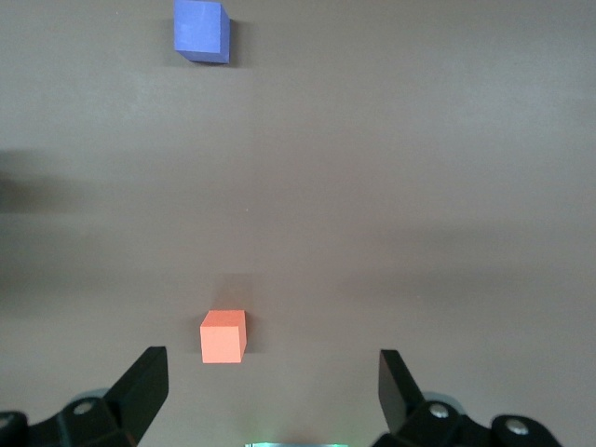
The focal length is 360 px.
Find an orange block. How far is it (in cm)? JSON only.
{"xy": [224, 336], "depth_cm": 55.5}
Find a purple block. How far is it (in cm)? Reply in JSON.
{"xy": [202, 31], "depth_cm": 45.8}
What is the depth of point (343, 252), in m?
0.585
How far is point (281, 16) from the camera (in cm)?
50.8
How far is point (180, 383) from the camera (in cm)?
63.8
